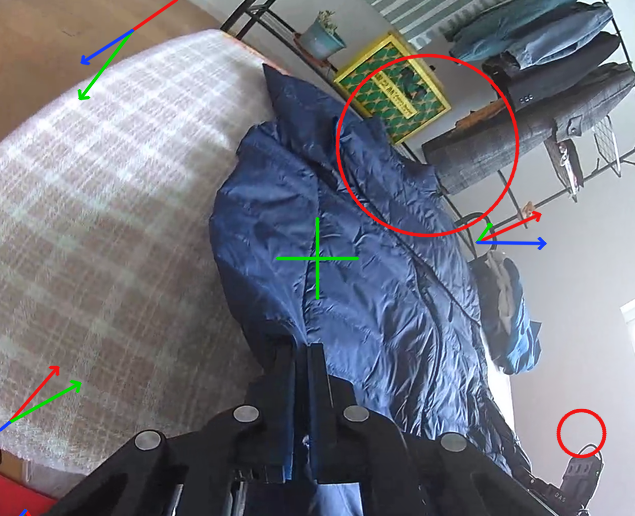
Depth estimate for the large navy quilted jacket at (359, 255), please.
The estimated depth of the large navy quilted jacket at (359, 255) from the camera is 0.356 m.
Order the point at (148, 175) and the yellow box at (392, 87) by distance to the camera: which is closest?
Comparing the point at (148, 175) and the yellow box at (392, 87), the smaller distance from the camera belongs to the point at (148, 175).
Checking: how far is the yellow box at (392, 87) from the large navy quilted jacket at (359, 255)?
The direct distance between the yellow box at (392, 87) and the large navy quilted jacket at (359, 255) works out to 0.861 m.
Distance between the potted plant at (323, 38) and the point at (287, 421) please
distance from the potted plant at (323, 38) to the point at (287, 421) is roughly 1.135 m
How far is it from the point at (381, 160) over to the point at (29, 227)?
distance from the point at (381, 160) to the point at (29, 227) is roughly 0.552 m
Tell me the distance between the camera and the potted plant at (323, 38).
The estimated depth of the potted plant at (323, 38) from the camera is 0.887 m.
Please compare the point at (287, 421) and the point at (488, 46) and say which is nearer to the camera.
Comparing the point at (287, 421) and the point at (488, 46), the smaller distance from the camera belongs to the point at (287, 421).
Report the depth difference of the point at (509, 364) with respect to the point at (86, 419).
The difference in camera distance, the point at (509, 364) minus the point at (86, 419), is 0.575 m.
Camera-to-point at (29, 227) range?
Measured from the camera, the point at (29, 227) is 0.147 m away.
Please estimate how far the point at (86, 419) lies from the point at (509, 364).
From the point at (86, 419) to the point at (509, 364) it is 0.892 m.
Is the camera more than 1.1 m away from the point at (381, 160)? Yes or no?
No.
